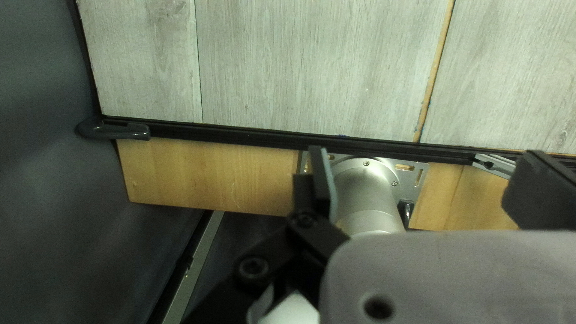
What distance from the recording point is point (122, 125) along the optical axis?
0.473 meters

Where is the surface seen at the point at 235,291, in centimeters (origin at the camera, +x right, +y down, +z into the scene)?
(-1.4, 3.7, 9.1)

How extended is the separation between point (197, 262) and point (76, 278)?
290mm

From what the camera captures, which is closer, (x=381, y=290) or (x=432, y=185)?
(x=381, y=290)

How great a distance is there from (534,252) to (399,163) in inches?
16.30

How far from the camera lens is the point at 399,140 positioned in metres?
0.462

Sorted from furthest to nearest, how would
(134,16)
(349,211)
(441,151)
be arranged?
(441,151)
(134,16)
(349,211)

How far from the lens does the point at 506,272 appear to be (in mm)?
71

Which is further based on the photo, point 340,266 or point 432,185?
point 432,185

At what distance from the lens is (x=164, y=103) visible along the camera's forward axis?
0.470 m

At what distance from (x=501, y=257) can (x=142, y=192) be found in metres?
0.562

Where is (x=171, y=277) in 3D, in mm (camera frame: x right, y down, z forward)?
(-231, 233, 650)

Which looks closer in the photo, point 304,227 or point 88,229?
point 304,227

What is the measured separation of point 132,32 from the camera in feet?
1.403

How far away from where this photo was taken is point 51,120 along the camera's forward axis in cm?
41.3

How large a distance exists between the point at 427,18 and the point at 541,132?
22.4 centimetres

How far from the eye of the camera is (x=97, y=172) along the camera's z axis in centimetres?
48.8

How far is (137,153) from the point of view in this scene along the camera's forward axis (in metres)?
0.517

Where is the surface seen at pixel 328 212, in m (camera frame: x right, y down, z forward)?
(0.014, 0.017, 0.110)

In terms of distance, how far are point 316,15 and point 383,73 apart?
4.46 inches

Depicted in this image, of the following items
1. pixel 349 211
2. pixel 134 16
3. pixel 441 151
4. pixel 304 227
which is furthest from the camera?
pixel 441 151

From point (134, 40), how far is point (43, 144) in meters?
0.175

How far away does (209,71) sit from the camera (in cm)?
44.1
